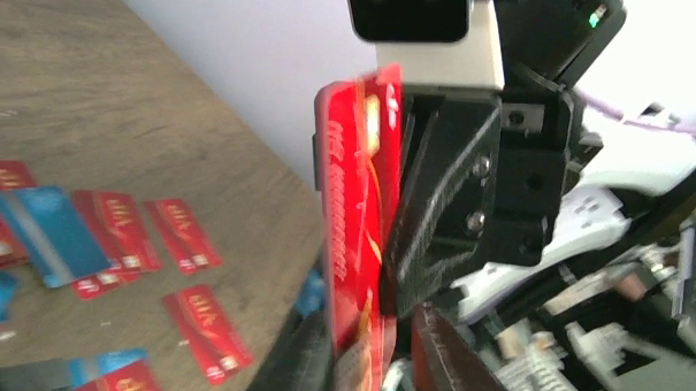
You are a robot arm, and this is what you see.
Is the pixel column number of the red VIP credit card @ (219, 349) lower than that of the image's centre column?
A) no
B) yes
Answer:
B
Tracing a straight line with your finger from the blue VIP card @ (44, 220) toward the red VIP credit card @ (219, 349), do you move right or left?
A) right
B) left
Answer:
A
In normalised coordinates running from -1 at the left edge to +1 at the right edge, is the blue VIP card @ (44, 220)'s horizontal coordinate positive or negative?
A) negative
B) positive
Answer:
A
